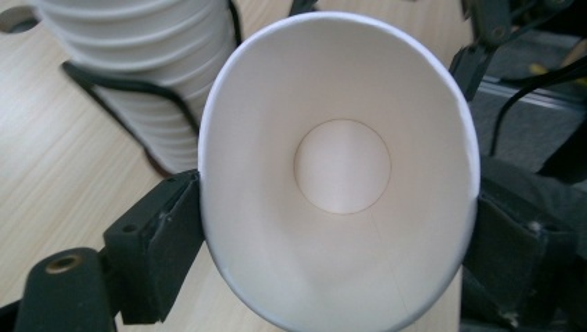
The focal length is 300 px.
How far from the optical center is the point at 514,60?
50.70 inches

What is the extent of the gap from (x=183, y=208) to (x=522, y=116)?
1.575 meters

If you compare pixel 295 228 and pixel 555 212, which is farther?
pixel 555 212

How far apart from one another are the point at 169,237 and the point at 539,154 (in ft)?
4.940

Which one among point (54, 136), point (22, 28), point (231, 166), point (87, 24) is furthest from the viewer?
point (22, 28)

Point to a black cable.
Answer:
(118, 86)

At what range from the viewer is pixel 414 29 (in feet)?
1.220

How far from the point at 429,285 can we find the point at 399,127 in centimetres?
5.1

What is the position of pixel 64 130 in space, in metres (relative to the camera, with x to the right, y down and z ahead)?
(-0.217, -0.034, 0.282)

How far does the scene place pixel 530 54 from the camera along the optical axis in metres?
1.318

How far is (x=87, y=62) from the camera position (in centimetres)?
14.1

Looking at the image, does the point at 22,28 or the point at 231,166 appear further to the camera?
the point at 22,28

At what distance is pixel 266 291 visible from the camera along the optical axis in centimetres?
8.5

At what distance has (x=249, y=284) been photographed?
85mm

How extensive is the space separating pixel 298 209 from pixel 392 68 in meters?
0.062

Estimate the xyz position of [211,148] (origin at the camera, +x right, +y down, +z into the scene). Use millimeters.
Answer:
(-23, -5, 85)

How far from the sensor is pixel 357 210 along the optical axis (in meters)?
0.125

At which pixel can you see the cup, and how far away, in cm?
[339, 166], 12.9 cm

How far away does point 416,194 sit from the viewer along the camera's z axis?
0.322 ft
